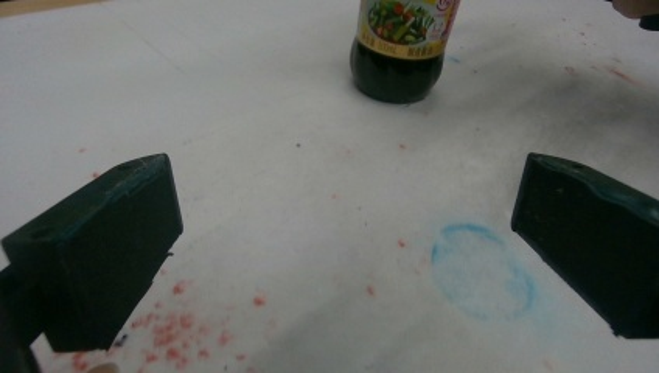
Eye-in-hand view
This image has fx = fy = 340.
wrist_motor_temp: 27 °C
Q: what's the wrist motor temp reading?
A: 27 °C
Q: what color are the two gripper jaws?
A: The gripper jaws are a very dark, blackish green.
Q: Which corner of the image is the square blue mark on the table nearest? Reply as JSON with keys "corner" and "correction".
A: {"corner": "bottom right", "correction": "the blue mark is a rough ring, not a square"}
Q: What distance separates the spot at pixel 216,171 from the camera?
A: Approximately 0.180m.
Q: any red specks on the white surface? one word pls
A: Yes
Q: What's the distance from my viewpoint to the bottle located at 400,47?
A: Approximately 0.205m.
